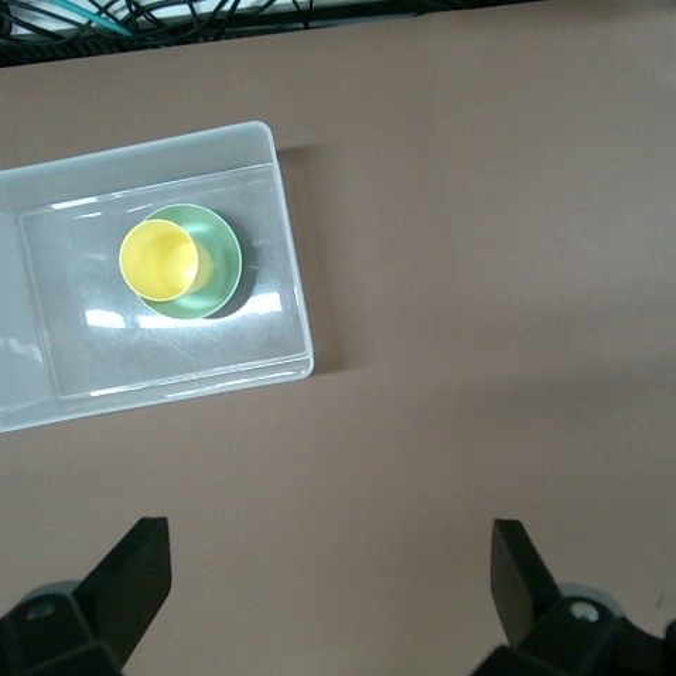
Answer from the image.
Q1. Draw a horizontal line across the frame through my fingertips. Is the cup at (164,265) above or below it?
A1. above

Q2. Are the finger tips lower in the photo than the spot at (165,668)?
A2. no

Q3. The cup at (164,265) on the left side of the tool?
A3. yes

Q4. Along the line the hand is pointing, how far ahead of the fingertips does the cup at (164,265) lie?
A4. 39.0 cm

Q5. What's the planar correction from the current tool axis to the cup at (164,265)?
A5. 19.0 cm to the left, 10.8 cm up

